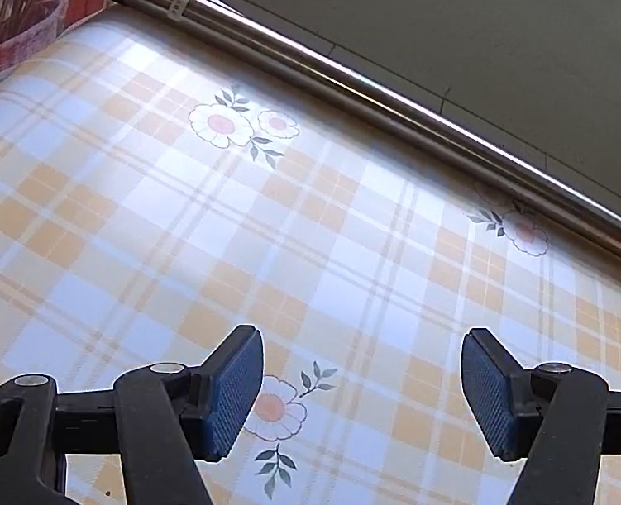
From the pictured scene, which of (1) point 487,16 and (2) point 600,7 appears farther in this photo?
(1) point 487,16

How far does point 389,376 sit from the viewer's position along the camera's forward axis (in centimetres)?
29.5

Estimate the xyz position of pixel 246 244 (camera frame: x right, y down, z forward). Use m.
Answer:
(-0.033, -0.004, 0.315)

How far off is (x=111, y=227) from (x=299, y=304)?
0.326 ft

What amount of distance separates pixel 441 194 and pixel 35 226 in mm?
252

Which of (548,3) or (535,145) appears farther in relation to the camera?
(535,145)

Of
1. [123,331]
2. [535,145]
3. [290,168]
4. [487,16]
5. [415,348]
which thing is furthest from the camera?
[535,145]

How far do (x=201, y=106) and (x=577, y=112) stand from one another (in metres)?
1.264

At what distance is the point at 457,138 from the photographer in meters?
0.413

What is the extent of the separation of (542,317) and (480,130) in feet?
3.819

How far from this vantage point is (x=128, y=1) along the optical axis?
0.403m

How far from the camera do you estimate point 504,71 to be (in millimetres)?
1377

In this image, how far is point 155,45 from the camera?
394 mm

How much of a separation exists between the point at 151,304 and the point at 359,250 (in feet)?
0.402

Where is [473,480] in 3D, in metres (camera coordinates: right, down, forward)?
(0.075, 0.109, 0.272)

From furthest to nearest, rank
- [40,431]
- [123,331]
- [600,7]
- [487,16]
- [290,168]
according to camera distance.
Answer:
[487,16] → [600,7] → [290,168] → [123,331] → [40,431]

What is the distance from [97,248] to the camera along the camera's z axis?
0.280 m

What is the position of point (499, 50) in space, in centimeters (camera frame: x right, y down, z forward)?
(44.1, -47.1, 134.6)

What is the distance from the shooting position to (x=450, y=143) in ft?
1.357

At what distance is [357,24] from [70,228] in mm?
1270

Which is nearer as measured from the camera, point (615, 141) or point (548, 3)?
point (548, 3)

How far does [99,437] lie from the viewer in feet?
0.312

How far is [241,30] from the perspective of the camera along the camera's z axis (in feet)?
1.321
